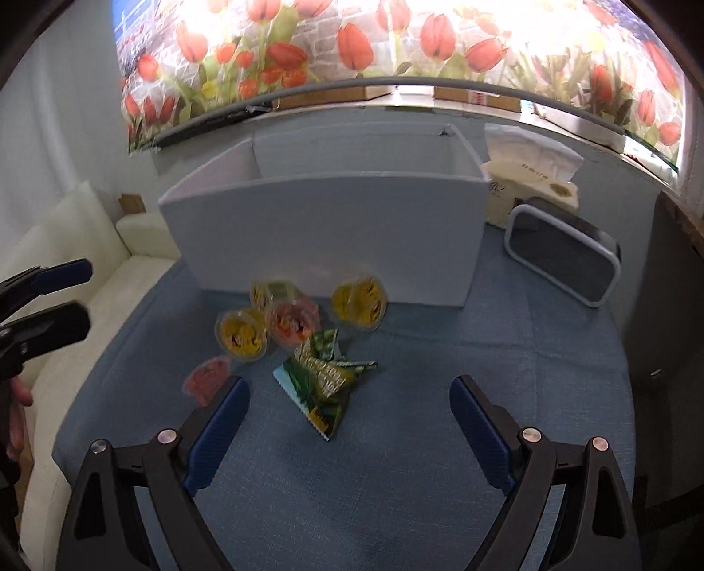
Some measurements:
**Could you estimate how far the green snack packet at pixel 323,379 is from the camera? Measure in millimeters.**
164 millimetres

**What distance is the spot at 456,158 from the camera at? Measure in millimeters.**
264 millimetres

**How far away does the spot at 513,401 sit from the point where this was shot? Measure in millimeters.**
162 millimetres

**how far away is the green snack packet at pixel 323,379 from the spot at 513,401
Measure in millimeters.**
140 millimetres

